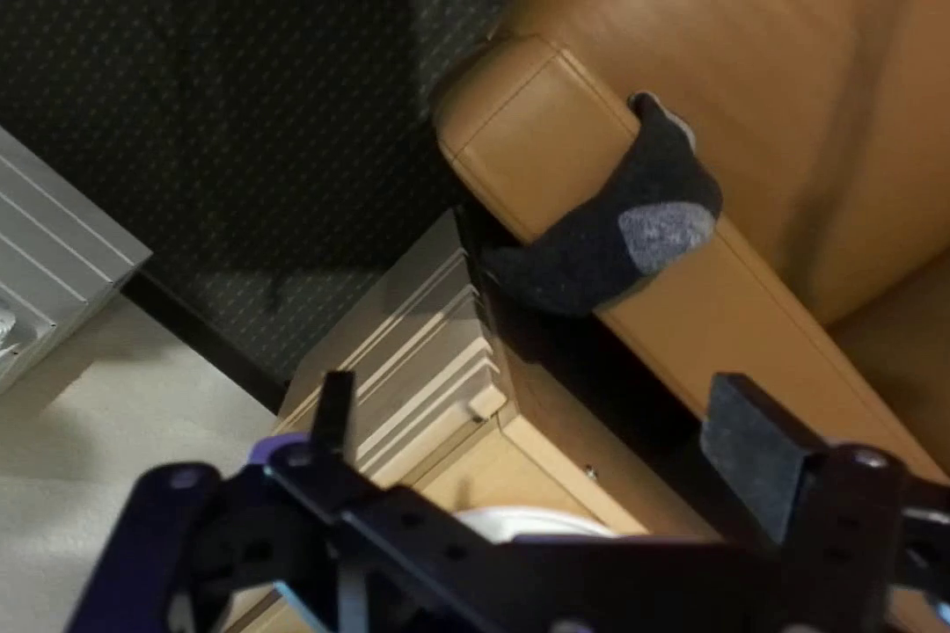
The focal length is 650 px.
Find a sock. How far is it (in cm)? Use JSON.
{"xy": [644, 222], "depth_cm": 38.3}
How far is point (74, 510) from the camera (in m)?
0.75
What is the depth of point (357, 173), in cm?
116.2
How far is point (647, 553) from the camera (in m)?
0.09
